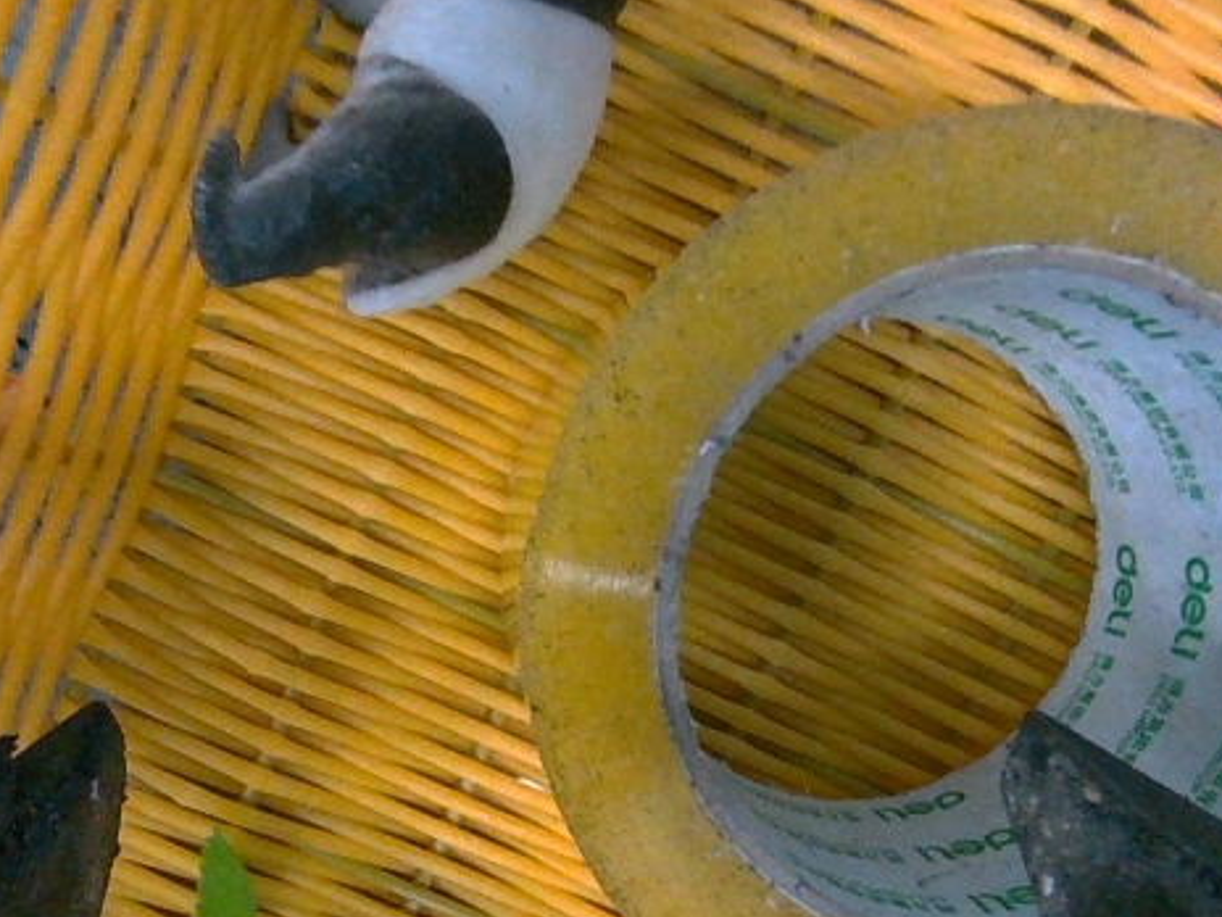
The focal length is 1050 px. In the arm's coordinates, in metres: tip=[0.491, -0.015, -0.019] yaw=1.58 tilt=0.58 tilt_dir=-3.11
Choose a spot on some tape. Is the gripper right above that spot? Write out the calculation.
Tape: at (1110, 249)
Where the gripper would land: (550, 731)
Gap right in the image ≈ 0.058 m
Gap up in the image ≈ 0.052 m
Image right, in the arm's axes = (cos(yaw), sin(yaw)) = (cos(1.58), sin(1.58)) = (-0.009, 1.000)
Image up, in the arm's axes = (-sin(yaw), cos(yaw)) = (-1.000, -0.009)
Move = gap right · image right + gap up · image up = 0.058 · (-0.009, 1.000) + 0.052 · (-1.000, -0.009) = (-0.053, 0.058) m
Target = tip + move = (0.491, -0.015) + (-0.053, 0.058) = (0.438, 0.043) m
Length of the move = √((-0.053)² + 0.058²) = 0.079 m
Lined up (within 0.02 m)? 0.079 ≥ 0.02, so no
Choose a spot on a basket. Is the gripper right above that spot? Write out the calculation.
Basket: at (46, 472)
Where the gripper would land: (550, 731)
Gap right in the image ≈ -0.067 m
Gap up in the image ≈ 0.031 m
Image right, in the arm's axes = (cos(yaw), sin(yaw)) = (cos(1.58), sin(1.58)) = (-0.009, 1.000)
Image up, in the arm's axes = (-sin(yaw), cos(yaw)) = (-1.000, -0.009)
Move = gap right · image right + gap up · image up = -0.067 · (-0.009, 1.000) + 0.031 · (-1.000, -0.009) = (-0.030, -0.067) m
Target = tip + move = (0.491, -0.015) + (-0.030, -0.067) = (0.461, -0.082) m
Length of the move = √((-0.030)² + (-0.067)²) = 0.073 m
Lined up (within 0.02 m)? 0.073 ≥ 0.02, so no
